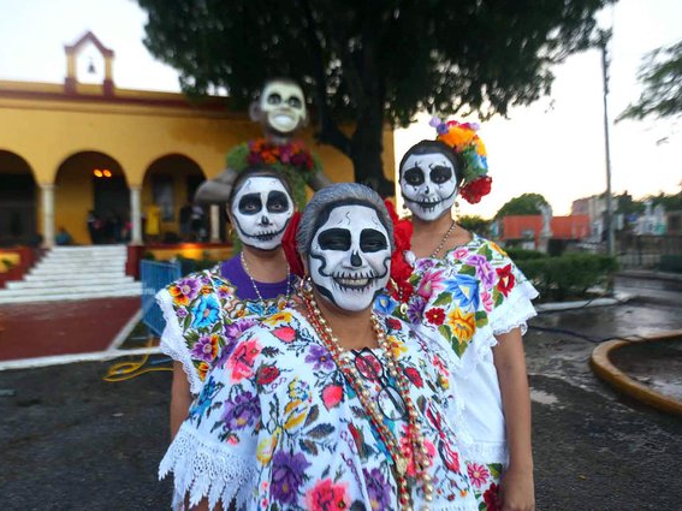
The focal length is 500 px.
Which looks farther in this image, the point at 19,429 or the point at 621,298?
the point at 621,298

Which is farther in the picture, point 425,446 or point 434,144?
point 434,144

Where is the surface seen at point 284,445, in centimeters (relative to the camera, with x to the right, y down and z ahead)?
(-14, 47, 125)

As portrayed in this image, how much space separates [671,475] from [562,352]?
3.68 metres

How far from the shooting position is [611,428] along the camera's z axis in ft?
14.2

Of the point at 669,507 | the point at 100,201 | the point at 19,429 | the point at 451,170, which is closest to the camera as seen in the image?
the point at 451,170

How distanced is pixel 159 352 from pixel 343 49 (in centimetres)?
676

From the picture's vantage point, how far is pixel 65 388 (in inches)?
219

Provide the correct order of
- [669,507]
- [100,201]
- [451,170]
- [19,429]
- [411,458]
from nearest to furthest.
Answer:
[411,458] < [451,170] < [669,507] < [19,429] < [100,201]

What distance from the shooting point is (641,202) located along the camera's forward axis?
215 feet

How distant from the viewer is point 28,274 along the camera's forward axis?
12.9m

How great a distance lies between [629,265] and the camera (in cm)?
2259

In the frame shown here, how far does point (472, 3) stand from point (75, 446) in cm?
1010

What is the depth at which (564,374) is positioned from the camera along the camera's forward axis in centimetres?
600

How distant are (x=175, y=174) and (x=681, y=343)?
581 inches

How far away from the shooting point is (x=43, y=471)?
142 inches

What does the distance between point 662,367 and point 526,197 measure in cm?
7187

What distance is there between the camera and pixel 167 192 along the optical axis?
16.9 meters

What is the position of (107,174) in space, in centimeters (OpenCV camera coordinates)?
(-754, -260, 1614)

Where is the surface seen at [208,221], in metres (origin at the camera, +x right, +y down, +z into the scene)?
(-4.37, -1.11, 16.57)

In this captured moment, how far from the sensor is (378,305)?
177 cm

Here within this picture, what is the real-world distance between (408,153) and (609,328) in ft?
26.2

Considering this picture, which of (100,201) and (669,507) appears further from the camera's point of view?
(100,201)
